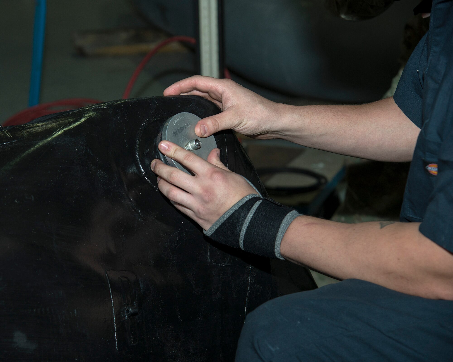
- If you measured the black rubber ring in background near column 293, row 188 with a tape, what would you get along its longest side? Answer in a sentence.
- That's around 22.4 cm.
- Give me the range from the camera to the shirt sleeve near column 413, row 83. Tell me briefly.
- Depth: 114.6 cm.
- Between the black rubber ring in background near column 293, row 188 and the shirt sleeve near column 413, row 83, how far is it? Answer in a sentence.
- My estimate is 97.3 cm.
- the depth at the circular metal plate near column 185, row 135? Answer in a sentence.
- It's 100.6 cm away.
